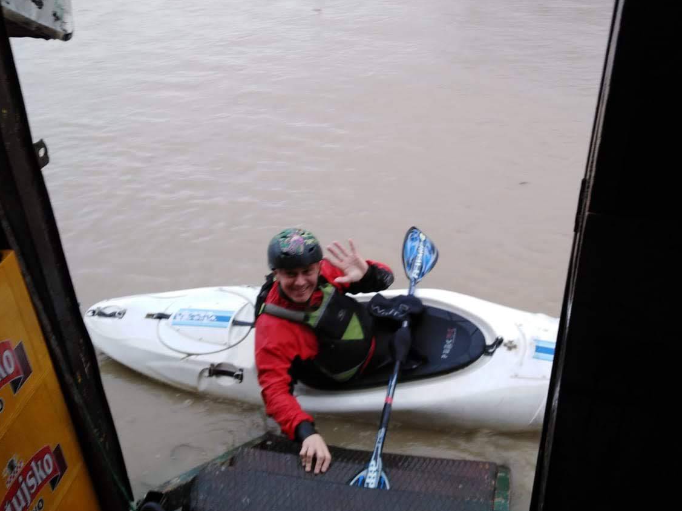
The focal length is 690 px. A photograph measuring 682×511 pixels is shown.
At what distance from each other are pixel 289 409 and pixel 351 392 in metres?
0.70

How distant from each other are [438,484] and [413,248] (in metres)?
1.77

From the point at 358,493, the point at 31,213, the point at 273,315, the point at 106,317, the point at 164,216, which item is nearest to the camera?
the point at 31,213

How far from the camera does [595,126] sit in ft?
4.09

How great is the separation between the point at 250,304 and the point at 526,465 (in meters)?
1.94

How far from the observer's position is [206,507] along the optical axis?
103 inches

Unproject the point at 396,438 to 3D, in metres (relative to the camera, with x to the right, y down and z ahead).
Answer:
(0.32, 1.07, 4.03)

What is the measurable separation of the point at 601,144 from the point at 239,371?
330 centimetres

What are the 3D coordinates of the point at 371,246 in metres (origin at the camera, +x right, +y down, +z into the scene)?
(0.27, -0.08, 6.09)

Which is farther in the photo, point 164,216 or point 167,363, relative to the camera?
point 164,216

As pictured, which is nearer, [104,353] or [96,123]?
[104,353]

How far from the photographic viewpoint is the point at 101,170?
7704mm

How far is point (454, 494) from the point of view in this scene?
286cm

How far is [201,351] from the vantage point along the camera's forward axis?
4.30 m

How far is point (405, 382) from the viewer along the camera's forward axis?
3.85 meters

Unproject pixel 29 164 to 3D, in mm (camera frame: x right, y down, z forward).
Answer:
(-731, -214, 1695)

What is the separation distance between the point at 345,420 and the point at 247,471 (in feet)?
4.12

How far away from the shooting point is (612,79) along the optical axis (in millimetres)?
1074

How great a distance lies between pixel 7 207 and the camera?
5.53ft

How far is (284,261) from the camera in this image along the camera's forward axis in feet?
10.4

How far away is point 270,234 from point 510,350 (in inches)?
122

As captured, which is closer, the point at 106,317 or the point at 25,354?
the point at 25,354

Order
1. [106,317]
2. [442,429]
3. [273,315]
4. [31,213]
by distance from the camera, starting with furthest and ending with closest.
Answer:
[106,317] → [442,429] → [273,315] → [31,213]
